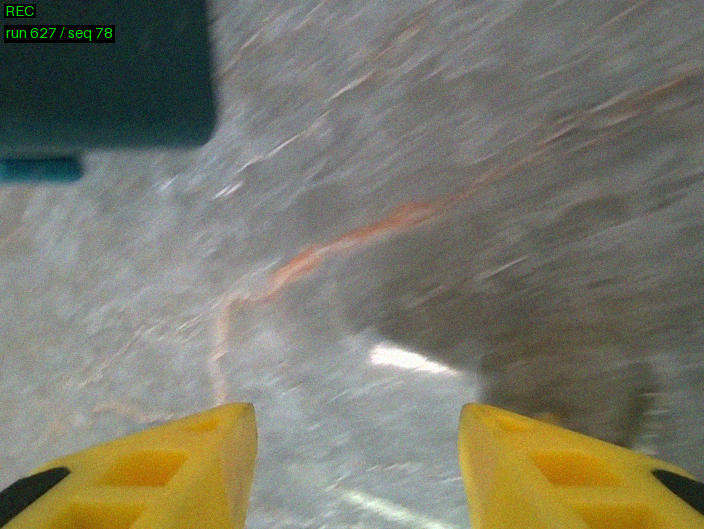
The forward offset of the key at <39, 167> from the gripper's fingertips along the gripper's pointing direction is 3.2 in.
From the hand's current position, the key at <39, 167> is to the left.
